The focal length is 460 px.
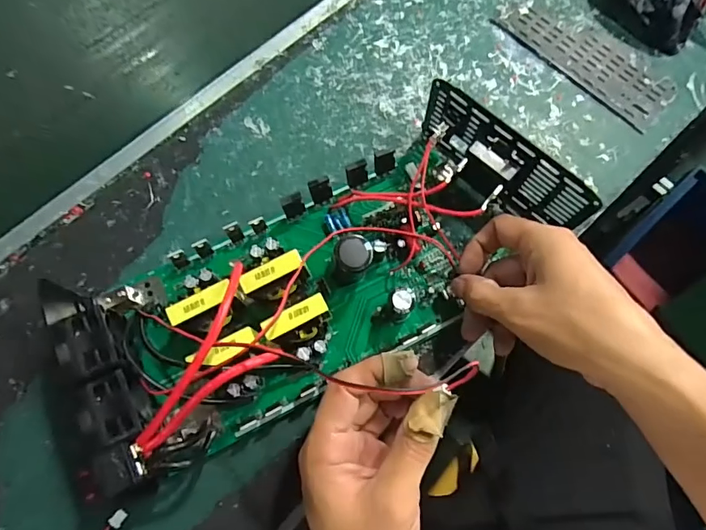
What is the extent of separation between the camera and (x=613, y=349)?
224mm

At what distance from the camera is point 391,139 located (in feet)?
1.167

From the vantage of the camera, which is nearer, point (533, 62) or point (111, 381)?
point (111, 381)

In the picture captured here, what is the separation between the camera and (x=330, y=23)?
38.5 centimetres

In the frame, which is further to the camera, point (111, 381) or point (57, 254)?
point (57, 254)

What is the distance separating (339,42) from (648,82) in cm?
25.5

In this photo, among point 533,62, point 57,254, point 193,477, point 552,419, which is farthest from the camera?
point 552,419

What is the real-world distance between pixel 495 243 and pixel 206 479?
0.239 m

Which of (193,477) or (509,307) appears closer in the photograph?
(509,307)

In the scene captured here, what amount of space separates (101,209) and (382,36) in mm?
262

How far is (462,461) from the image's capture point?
55.9 centimetres

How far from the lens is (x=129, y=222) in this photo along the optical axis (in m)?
0.342

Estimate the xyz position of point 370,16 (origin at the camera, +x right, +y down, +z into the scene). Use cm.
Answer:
(1.6, -21.0, 38.5)

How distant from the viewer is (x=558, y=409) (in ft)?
1.582

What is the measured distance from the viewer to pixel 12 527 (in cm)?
28.8

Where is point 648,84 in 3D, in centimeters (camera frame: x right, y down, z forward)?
(24.1, -14.7, 36.2)

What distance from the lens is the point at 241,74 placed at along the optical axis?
1.231 ft

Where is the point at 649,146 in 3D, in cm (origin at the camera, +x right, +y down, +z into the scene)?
(23.3, -9.3, 34.9)

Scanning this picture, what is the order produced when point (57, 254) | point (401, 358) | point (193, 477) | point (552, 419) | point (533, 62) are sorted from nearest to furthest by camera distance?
point (401, 358) → point (193, 477) → point (57, 254) → point (533, 62) → point (552, 419)

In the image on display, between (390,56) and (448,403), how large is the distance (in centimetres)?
28.0

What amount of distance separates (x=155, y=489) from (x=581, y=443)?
0.400 metres

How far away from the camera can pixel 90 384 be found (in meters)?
0.262

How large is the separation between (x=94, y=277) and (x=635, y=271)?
3.064ft
